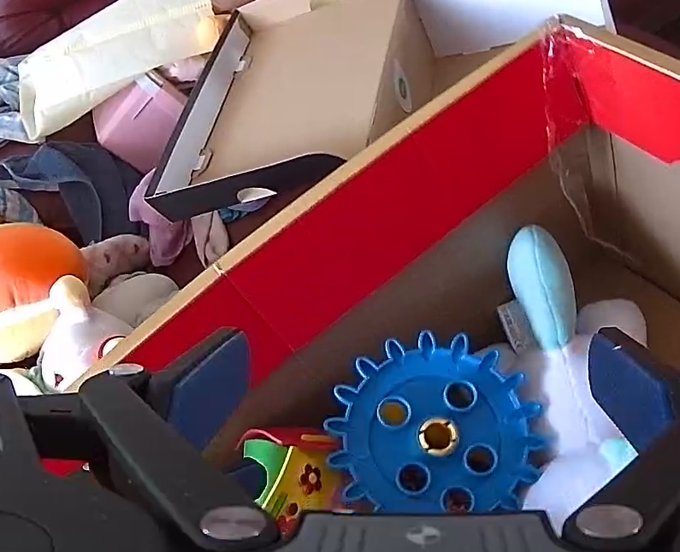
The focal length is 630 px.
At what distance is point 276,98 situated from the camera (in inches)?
25.68

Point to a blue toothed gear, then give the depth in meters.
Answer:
(436, 430), 0.357 meters

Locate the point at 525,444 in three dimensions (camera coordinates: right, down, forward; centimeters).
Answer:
(10.4, 10.0, 35.1)

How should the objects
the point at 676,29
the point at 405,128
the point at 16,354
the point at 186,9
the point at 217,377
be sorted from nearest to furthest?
the point at 217,377 → the point at 405,128 → the point at 16,354 → the point at 186,9 → the point at 676,29

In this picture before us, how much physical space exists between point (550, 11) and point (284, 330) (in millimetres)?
514

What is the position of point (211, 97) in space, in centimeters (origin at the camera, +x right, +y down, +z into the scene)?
(-14.9, -19.8, 69.7)

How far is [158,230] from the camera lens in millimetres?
772

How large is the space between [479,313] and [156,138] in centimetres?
59.8

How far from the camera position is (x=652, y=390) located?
0.095 metres

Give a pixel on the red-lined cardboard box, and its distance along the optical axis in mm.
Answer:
(406, 161), 330 mm

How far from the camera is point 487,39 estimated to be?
2.333 ft

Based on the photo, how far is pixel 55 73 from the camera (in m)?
0.767

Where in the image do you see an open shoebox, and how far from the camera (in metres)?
[312,92], 0.621 metres

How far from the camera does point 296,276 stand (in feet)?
1.102

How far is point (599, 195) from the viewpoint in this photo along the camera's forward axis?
1.333 feet

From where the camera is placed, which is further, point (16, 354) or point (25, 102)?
point (25, 102)

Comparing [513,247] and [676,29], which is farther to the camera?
[676,29]

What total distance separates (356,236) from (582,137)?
0.157 meters

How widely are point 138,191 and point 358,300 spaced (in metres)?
0.504

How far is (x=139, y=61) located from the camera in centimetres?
79.0
